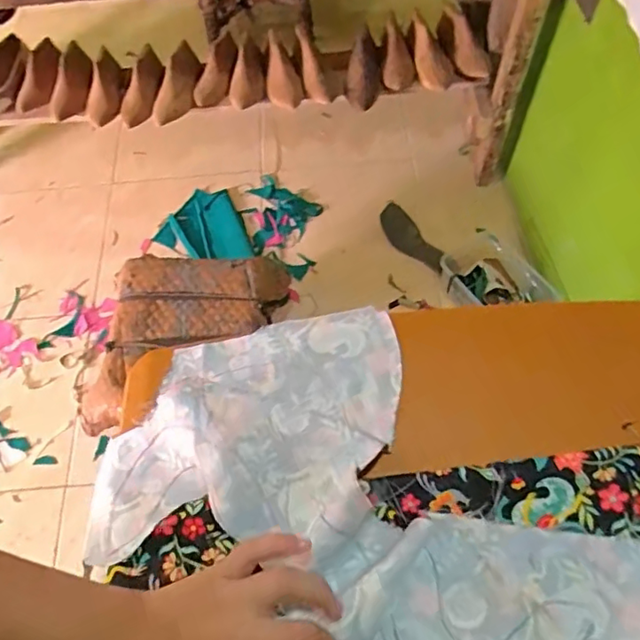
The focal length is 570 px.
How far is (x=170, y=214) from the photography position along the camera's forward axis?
55.16 inches

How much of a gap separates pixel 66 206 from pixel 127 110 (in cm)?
30.4

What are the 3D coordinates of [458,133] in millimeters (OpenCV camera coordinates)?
(346, -465, 1420)

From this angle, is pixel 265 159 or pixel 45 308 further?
pixel 265 159

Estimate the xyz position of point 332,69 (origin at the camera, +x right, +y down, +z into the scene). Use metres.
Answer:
(0.029, -0.564, 1.283)

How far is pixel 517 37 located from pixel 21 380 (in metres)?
1.22

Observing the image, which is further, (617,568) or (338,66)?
(338,66)

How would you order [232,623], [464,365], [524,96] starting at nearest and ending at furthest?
1. [232,623]
2. [464,365]
3. [524,96]

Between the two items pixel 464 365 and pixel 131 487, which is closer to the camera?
pixel 131 487

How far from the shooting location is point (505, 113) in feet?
3.94

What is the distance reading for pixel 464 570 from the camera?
37.4 cm

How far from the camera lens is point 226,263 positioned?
1046mm

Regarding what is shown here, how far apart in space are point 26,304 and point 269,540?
1.22m

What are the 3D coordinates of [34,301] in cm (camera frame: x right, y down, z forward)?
(-67.1, -4.3, 133.6)

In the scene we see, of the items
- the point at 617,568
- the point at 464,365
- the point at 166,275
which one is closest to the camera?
the point at 617,568

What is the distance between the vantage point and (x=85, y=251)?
1.40 m

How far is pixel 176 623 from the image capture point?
1.003ft

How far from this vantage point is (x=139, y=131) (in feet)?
4.77

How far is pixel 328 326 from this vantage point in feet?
1.55

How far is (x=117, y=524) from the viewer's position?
1.292ft

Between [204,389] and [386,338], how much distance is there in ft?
0.50

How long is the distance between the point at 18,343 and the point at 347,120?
95.5 cm

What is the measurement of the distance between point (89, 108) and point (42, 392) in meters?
0.63
